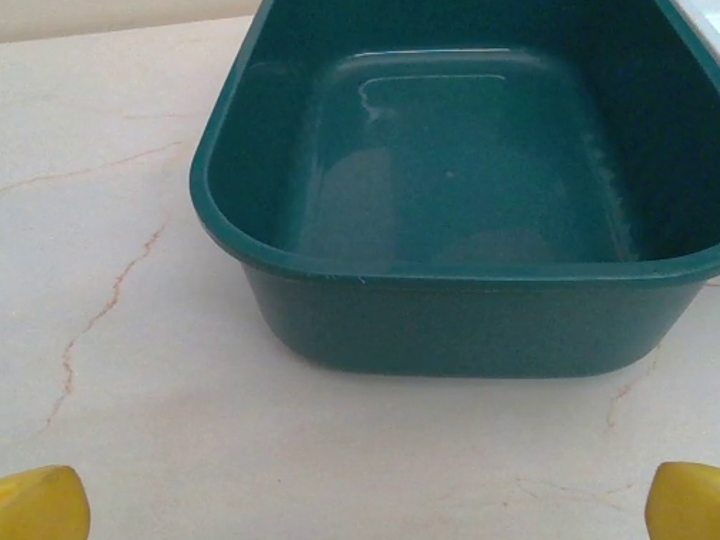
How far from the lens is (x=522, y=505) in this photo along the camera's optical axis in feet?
0.51

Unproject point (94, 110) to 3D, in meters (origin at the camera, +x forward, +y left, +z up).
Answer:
(0.319, 0.151, 0.091)

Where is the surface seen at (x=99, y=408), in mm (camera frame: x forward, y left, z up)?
(184, 87, -46)

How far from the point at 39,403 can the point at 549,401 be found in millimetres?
169

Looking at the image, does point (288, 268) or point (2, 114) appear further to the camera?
point (2, 114)

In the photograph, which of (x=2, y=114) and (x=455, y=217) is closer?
(x=455, y=217)

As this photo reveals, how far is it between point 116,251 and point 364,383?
125 millimetres

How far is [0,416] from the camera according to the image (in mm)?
184

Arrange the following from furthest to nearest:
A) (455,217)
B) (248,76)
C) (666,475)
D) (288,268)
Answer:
(455,217) > (248,76) > (288,268) > (666,475)

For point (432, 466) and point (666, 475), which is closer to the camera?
point (666, 475)

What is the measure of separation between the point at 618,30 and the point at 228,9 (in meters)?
0.27

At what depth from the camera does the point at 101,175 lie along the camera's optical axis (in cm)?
27.4

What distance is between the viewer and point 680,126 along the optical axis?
0.634 ft

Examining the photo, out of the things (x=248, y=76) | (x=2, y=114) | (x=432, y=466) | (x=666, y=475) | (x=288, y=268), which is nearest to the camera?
(x=666, y=475)

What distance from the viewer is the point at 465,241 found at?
0.23 m

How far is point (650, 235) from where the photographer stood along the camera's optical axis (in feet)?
0.67

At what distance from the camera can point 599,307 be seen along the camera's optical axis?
139 millimetres

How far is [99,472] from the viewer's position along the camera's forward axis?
0.17m

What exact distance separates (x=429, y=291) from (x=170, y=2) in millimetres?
354

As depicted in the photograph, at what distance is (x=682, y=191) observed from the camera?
18.8 centimetres

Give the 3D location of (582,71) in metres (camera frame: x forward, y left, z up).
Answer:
(0.289, -0.114, 0.101)

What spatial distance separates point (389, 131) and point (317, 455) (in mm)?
171

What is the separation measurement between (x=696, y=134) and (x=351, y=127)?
15.5cm
